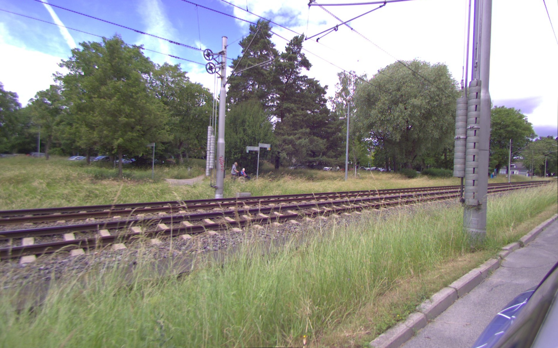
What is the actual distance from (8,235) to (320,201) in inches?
415

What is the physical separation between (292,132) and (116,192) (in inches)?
738

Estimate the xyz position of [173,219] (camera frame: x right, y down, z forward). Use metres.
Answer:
(-2.77, 1.28, 7.89)

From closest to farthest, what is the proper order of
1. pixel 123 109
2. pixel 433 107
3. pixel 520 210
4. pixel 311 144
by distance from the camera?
pixel 520 210 → pixel 123 109 → pixel 311 144 → pixel 433 107

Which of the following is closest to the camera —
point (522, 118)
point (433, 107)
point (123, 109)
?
point (123, 109)

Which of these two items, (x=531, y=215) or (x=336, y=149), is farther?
(x=336, y=149)

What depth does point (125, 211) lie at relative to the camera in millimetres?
8698

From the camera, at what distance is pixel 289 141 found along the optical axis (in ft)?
90.8

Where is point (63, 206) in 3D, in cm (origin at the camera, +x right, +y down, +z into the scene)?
(-795, 128, 1084)

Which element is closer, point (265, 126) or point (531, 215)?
point (531, 215)

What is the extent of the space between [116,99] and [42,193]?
27.1ft

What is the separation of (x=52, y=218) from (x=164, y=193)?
7344 mm

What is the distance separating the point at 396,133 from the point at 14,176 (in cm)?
3864

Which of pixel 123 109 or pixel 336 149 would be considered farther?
pixel 336 149

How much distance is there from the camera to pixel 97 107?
17.6m

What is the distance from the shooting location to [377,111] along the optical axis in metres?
39.4

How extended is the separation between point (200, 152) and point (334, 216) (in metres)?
43.2

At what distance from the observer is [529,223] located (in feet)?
27.1

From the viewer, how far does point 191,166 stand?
100 feet

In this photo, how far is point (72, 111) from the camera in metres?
18.2

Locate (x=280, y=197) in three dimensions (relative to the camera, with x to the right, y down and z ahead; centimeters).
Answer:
(25, 132, 1469)

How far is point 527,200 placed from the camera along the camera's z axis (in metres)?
9.74

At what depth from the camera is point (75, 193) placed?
1238cm
